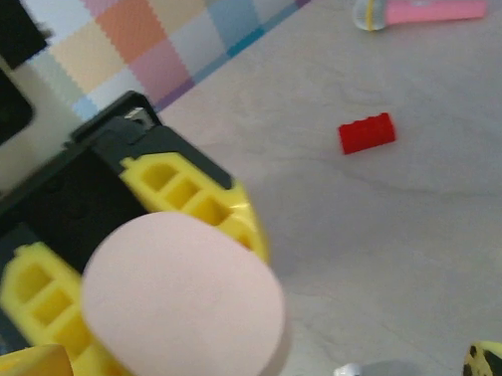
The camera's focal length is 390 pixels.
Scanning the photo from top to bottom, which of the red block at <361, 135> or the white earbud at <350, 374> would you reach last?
the white earbud
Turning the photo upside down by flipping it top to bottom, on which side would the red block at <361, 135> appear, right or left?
right
